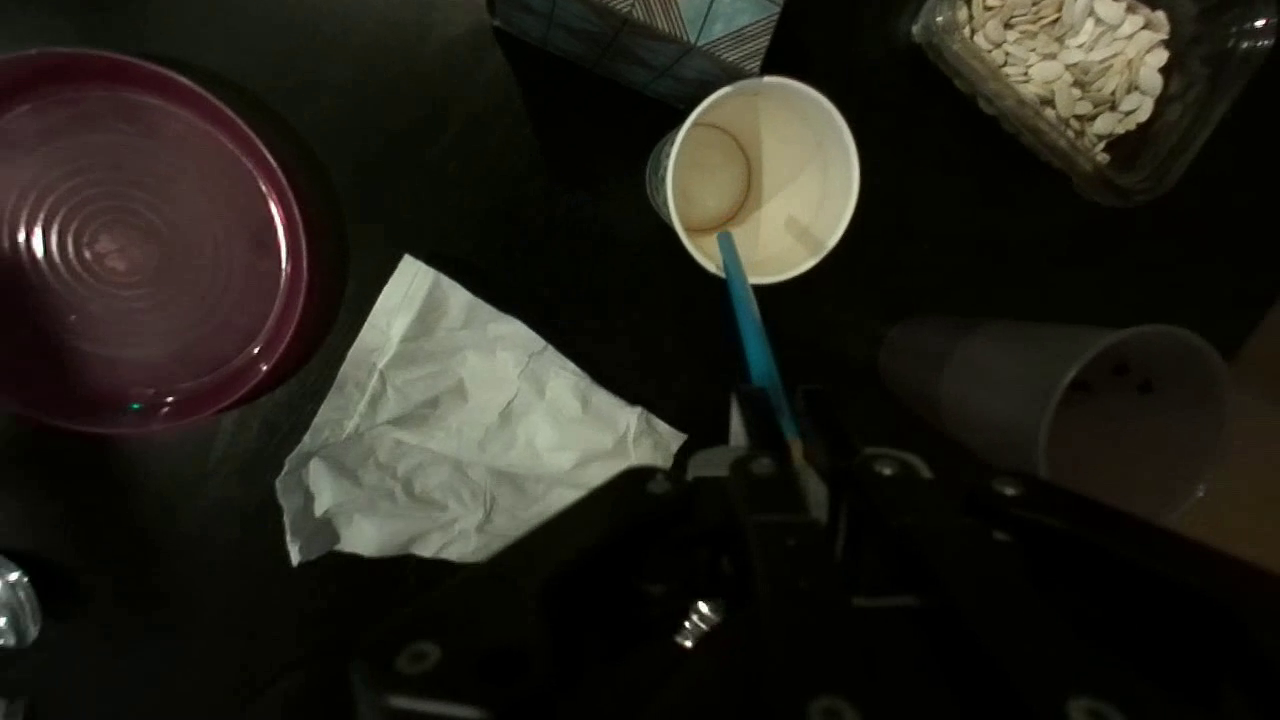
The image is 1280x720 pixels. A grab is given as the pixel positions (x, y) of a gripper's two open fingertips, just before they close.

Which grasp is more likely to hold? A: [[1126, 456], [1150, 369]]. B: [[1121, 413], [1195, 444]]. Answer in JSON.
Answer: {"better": "B", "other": "too_narrow"}

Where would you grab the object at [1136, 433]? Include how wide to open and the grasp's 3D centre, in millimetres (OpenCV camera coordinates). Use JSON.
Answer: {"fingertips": [[1116, 501], [1162, 321]], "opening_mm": 90, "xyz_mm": [237, 24, 353]}

